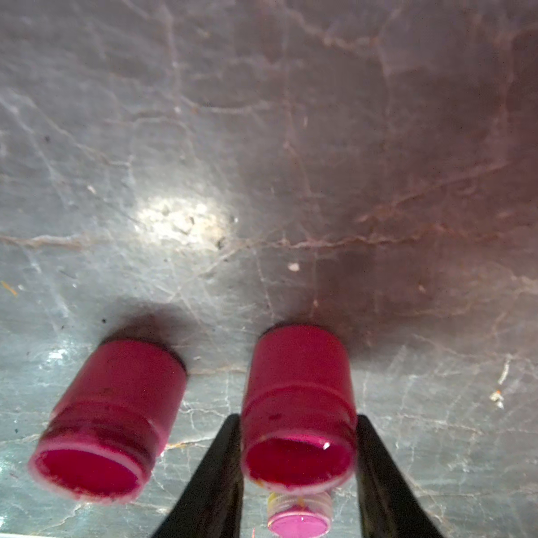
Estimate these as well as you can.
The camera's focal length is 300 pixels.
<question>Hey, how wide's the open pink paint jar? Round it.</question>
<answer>0.03 m</answer>
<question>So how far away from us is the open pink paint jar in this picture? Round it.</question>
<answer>0.08 m</answer>
